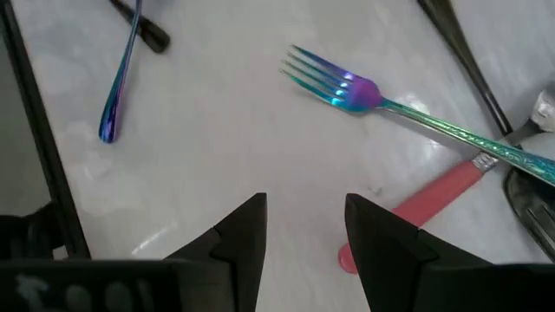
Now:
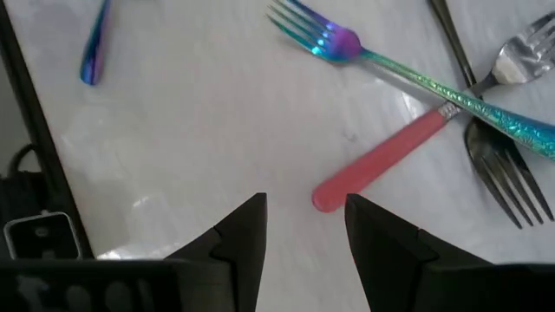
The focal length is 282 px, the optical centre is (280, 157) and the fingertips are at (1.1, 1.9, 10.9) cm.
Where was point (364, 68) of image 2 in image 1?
[386, 119]
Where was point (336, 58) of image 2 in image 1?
[356, 108]
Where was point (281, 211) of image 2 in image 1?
[302, 264]
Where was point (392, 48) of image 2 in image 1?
[415, 97]
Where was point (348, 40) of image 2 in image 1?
[367, 90]
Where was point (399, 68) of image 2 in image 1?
[423, 117]
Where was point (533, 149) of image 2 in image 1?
out of view
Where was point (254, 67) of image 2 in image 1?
[270, 120]
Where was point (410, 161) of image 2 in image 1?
[445, 216]
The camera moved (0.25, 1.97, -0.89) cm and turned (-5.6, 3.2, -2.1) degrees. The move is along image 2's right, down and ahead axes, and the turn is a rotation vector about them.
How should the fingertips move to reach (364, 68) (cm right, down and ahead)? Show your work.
Match in image 1: (386, 119)
Lens distortion: small
Corrected for the turn = (386, 119) rotated by (5.6, -3.2, 2.1) degrees = (372, 95)
Parallax in y = 95 - 68 = 27 px
Pixels from centre = 95 - 157 = -62 px
Depth = (focal length * move down - pixels from centre * move ahead) / parallax = (282 * 1.97 - (-62) * (-0.89)) / 27 = (555.54 - 55.18) / 27 = 500.36 / 27 = 18.5 cm
Right of the camera = (x - centre x) * depth / focal length = (364 - 280) * 18.5 / 282 = 5.5 cm
Down from the camera = (y - centre y) * depth / focal length = (68 - 157) * 18.5 / 282 = -5.8 cm
From the fingertips = (right, down, depth) - fingertips = (5.5, -5.8, 18.5) - (1.1, 1.9, 10.9) = (4.4, -7.7, 7.6) cm
Between the fingers? no
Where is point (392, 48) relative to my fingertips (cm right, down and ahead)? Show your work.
Match in image 1: (415, 97)
Lens distortion: small
Corrected for the turn = (415, 97) rotated by (5.6, -3.2, 2.1) degrees = (402, 74)
Parallax in y = 74 - 48 = 26 px
Pixels from centre = 74 - 157 = -83 px
Depth = (focal length * move down - pixels from centre * move ahead) / parallax = (282 * 1.97 - (-83) * (-0.89)) / 26 = (555.54 - 73.87) / 26 = 481.67 / 26 = 18.5 cm
Right of the camera ~ 7.4 cm
Down from the camera ~ -7.3 cm
From the fingertips = (right, down, depth) - fingertips = (7.4, -7.3, 18.5) - (1.1, 1.9, 10.9) = (6.3, -9.2, 7.6) cm
Between the fingers? no
